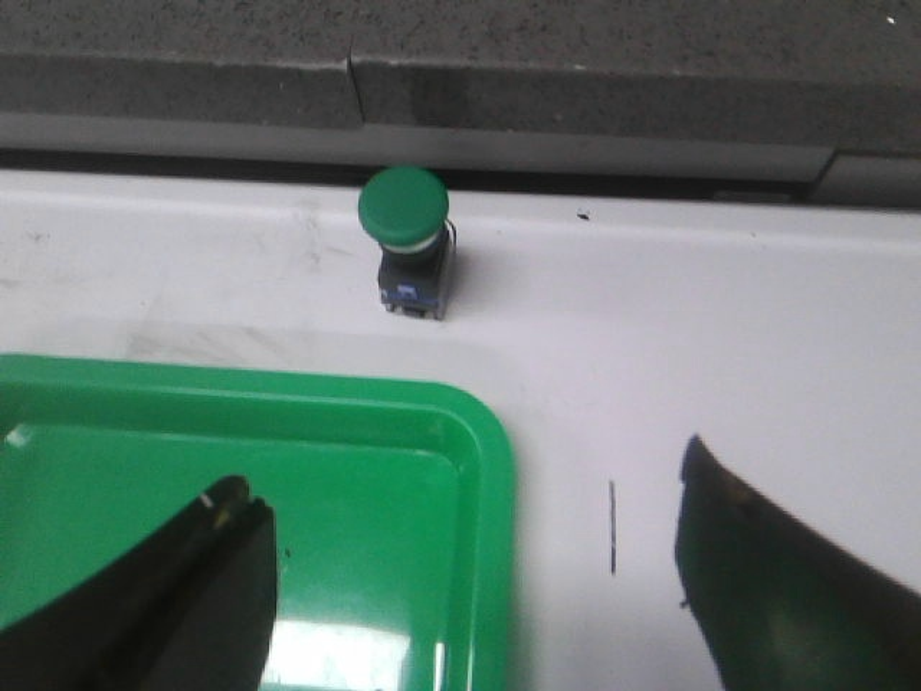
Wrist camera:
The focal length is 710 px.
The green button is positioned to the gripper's left.
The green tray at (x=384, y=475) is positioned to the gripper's left.
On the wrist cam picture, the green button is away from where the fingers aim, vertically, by 1.7 cm up.
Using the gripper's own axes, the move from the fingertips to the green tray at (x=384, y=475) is 3.7 cm left, 10.3 cm down and 17.8 cm forward.
